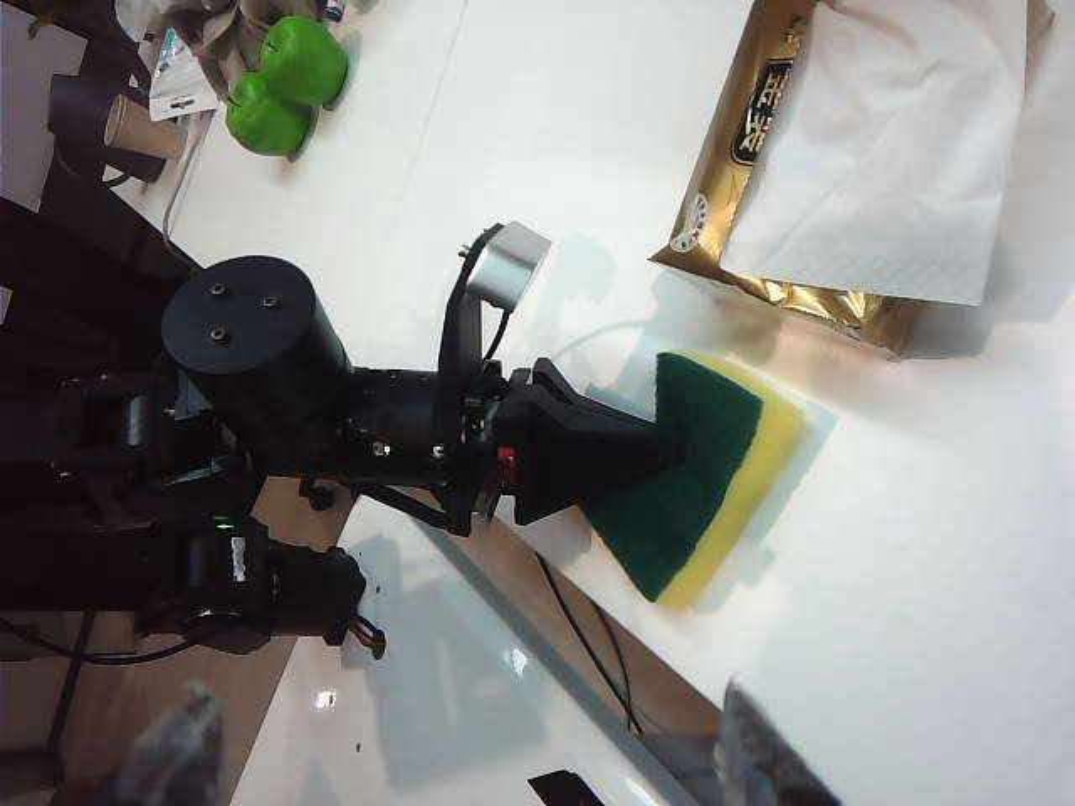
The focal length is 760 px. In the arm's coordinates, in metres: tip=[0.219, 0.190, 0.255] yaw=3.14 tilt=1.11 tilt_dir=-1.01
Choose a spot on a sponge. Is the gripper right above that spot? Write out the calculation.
Sponge: pixel (716, 472)
Where the gripper would land: (1051, 677)
Gap right in the picture ~ -0.103 m
Gap up in the picture ~ 0.077 m
Picture right, in the arm's axes = (cos(yaw), sin(yaw)) = (cos(3.14), sin(3.14)) = (-1.000, 0.002)
Picture up, in the arm's axes = (-sin(yaw), cos(yaw)) = (-0.002, -1.000)
Move = gap right * picture right + gap up * picture up = -0.103 * (-1.000, 0.002) + 0.077 * (-0.002, -1.000) = (0.103, -0.077) m
New position = tip + move = (0.219, 0.190) + (0.103, -0.077) = (0.322, 0.113) m
Length of the move = sqrt(0.103**2 + (-0.077)**2) = 0.129 m
Lined up (within 0.02 m)? 0.129 >= 0.02, so no
